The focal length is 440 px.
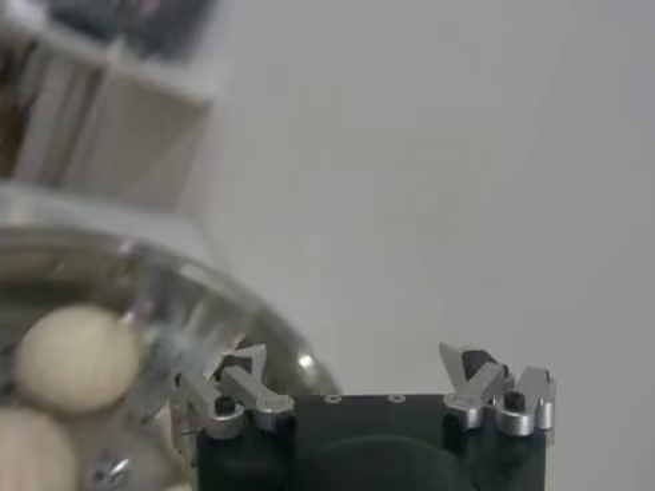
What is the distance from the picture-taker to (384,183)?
600 mm

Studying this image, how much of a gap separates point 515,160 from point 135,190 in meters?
0.995

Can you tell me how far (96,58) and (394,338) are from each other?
70.7 cm

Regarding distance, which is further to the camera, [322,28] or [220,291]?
[322,28]

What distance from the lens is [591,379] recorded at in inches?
15.66

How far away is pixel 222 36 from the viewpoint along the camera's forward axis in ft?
3.134

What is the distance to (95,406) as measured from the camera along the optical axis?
11.44 inches

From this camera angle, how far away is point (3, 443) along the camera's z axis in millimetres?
208

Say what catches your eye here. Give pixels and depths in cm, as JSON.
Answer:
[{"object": "steamer", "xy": [236, 320], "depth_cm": 38.3}]

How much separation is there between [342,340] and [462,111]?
1.110 feet

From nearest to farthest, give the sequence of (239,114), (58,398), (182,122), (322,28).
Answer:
(58,398), (322,28), (239,114), (182,122)

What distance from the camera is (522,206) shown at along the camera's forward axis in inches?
18.42

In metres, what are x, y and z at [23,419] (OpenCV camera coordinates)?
(-0.157, 0.090, 0.226)

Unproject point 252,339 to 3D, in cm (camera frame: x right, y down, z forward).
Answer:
(-6.4, 8.1, 37.7)

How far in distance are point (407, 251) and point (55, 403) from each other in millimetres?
404

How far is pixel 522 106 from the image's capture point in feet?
1.585

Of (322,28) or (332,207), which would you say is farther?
(322,28)

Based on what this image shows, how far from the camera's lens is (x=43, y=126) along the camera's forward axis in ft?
5.112
